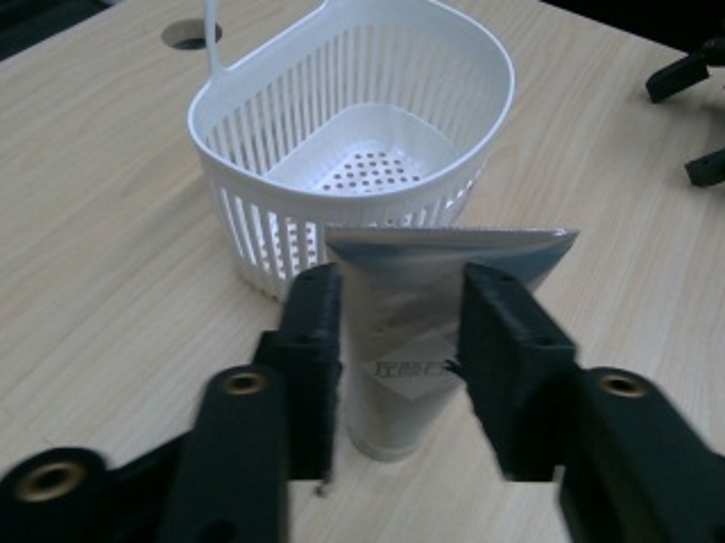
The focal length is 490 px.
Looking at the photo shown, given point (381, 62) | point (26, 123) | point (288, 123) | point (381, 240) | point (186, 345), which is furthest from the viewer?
point (26, 123)

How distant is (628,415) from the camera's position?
63 mm

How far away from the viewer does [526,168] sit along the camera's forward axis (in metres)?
0.343

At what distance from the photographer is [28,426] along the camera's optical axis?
22.2 centimetres

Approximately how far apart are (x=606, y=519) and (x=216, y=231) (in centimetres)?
26.5

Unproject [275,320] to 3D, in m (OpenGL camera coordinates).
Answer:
(-0.046, -0.026, -0.261)

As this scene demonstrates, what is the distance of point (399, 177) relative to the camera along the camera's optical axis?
324 millimetres

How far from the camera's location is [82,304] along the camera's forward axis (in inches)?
10.23

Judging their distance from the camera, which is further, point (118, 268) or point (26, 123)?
point (26, 123)

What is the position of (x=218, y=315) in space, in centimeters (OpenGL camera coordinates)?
(-7.7, -2.4, -26.1)

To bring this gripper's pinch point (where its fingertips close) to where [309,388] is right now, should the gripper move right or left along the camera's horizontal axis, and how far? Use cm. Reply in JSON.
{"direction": "left", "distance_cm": 1.7}

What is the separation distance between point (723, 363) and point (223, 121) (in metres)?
0.289

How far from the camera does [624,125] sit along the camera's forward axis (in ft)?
1.240

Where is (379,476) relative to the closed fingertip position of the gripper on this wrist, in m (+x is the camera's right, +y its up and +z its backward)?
(-0.001, -0.085, -0.107)

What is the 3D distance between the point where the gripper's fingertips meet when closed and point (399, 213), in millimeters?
87

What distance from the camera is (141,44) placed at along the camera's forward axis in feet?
1.303

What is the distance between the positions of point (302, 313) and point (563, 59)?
43.0 cm

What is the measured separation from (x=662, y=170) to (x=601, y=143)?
0.151ft

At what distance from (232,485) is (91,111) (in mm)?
371

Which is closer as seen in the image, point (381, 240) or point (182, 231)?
point (381, 240)

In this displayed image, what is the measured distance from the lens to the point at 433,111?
30.3cm

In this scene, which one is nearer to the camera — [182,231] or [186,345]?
[186,345]

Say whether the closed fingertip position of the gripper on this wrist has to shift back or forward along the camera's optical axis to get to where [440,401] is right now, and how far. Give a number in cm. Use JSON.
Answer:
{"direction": "forward", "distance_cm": 5.9}

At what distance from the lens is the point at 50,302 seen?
0.850 ft

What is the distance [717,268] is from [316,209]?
0.266 m

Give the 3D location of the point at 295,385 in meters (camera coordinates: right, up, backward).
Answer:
(-0.010, -0.017, -0.074)

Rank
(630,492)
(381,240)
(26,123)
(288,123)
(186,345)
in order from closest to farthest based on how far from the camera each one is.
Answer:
(630,492)
(381,240)
(186,345)
(288,123)
(26,123)
